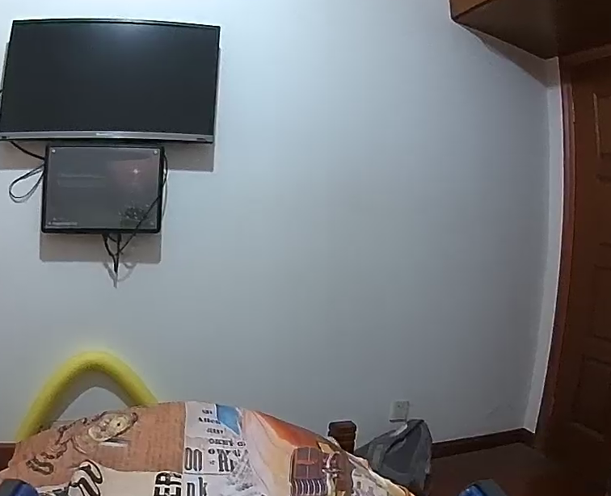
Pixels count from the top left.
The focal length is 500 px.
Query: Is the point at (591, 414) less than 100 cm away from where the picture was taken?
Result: no
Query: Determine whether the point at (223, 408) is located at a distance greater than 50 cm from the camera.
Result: yes
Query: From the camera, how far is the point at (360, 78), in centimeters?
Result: approximately 193.0 cm
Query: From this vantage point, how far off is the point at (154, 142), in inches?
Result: approximately 62.7 in
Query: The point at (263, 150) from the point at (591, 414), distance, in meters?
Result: approximately 1.875 m
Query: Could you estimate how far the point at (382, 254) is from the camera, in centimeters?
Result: approximately 198.6 cm
